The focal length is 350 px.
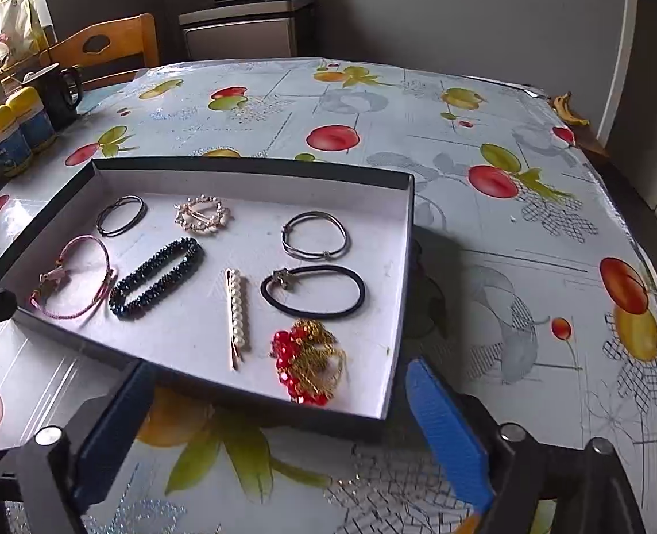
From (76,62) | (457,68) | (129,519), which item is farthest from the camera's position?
(457,68)

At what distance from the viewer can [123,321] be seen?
0.200m

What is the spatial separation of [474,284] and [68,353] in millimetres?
276

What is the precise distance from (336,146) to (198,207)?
14.9 centimetres

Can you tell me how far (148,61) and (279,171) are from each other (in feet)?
2.177

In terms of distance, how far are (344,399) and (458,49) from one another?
4.607 ft

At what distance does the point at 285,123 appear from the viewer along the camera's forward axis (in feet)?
1.234

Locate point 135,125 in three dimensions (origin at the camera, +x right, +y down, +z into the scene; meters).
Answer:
(-0.264, -0.202, 0.413)

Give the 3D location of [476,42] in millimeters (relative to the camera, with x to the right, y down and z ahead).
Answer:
(602, -846, 1075)

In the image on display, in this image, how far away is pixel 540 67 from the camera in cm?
105.7

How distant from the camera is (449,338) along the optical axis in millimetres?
196

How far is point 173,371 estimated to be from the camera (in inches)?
5.43

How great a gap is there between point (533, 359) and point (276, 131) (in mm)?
326

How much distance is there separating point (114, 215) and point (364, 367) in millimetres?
250

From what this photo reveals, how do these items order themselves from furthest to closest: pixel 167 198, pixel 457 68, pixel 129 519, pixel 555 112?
pixel 457 68
pixel 555 112
pixel 167 198
pixel 129 519

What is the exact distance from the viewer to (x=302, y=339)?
0.188m

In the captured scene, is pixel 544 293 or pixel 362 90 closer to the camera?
pixel 544 293

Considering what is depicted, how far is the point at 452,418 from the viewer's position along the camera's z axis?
0.080 m

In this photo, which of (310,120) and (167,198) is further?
(310,120)

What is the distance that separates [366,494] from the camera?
5.52 inches

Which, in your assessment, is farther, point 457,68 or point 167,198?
point 457,68

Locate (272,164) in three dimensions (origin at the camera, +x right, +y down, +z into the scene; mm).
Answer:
(-40, -76, 251)

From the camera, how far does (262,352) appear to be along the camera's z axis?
18.8cm
